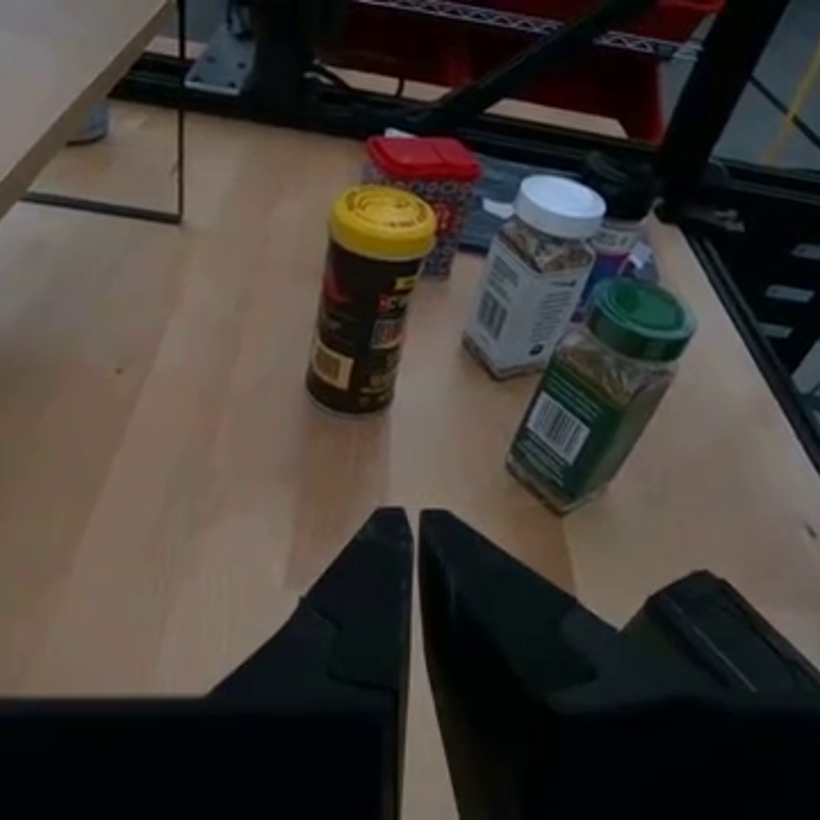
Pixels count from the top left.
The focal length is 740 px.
For the gripper to back away from the yellow-lidded jar at column 381, row 217, is the correct image-space direction up or down?
down

Which way along the image's horizontal axis does the yellow-lidded jar at column 381, row 217 need to go to meet the white-capped jar at column 538, row 260? Reply with left or right.
right

